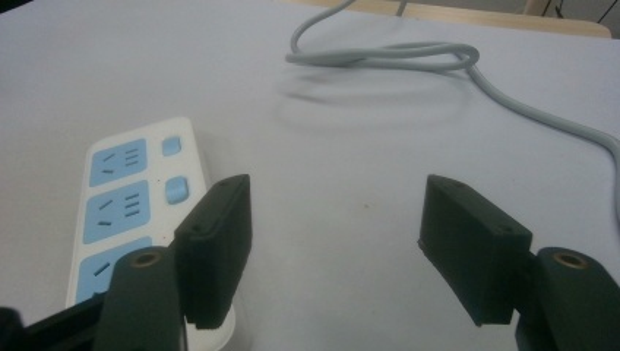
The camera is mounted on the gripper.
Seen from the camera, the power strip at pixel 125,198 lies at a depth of 17.9 centimetres.
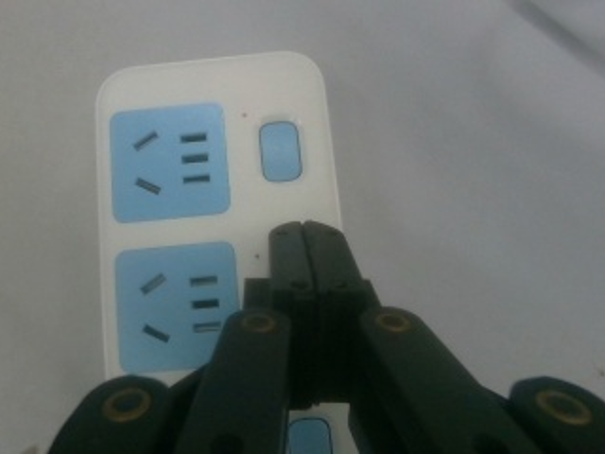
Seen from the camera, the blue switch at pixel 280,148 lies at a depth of 12.0 centimetres.
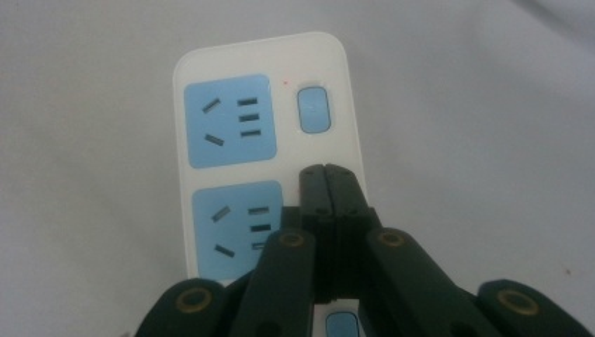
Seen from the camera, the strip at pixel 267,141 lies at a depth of 11.6 centimetres.
